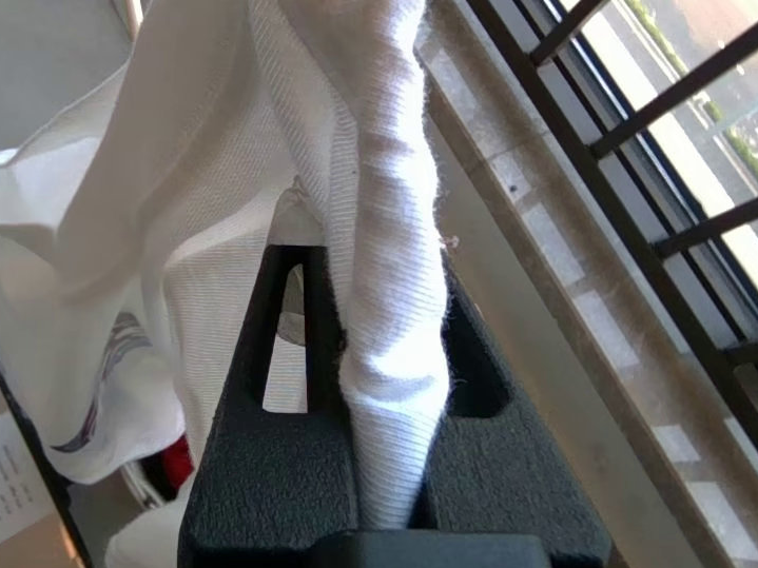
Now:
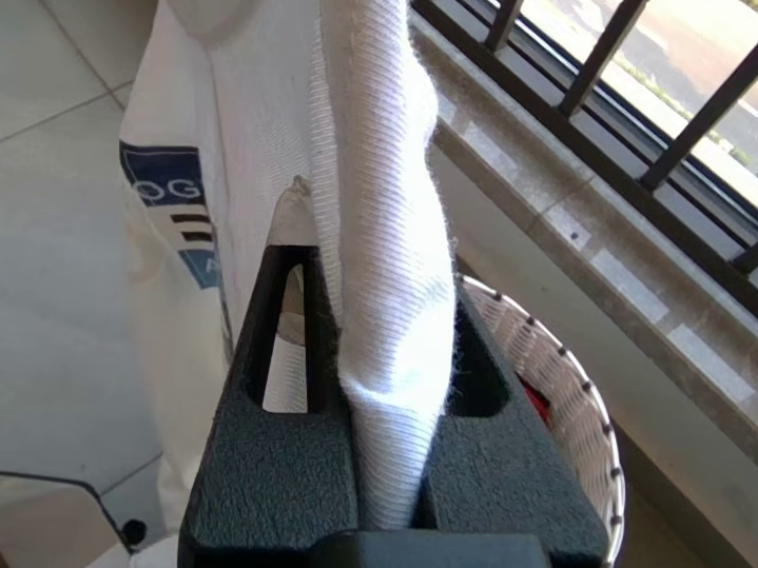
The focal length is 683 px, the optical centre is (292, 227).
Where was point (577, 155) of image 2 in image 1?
[536, 107]
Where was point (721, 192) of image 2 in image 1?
[664, 172]
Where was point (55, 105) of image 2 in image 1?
out of view
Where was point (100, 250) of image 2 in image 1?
[41, 107]
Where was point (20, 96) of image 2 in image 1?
out of view
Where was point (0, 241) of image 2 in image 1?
out of view
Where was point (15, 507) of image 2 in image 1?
out of view
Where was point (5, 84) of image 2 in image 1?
out of view
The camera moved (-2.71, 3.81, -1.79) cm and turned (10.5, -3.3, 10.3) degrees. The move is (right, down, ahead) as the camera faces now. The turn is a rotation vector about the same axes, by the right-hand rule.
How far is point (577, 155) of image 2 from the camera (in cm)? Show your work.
Same point in image 1: (536, 107)
Lens distortion: small
With the camera's turn undone = (536, 107) rotated by (-10.5, 3.3, -10.3) degrees = (561, 186)
Disparity in y = 186 - 155 = 31 px
Pixels from centre = 186 - 227 = -41 px
Depth = (focal length · move down - pixels from centre · move ahead) / disparity = (683 · 3.81 - (-41) · (-1.79)) / 31 = (2602.23 - 73.39) / 31 = 2528.84 / 31 = 81.6 cm
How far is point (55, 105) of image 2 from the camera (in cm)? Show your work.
Same point in image 1: out of view, so can't triangulate
Depth ≈ 121.7 cm
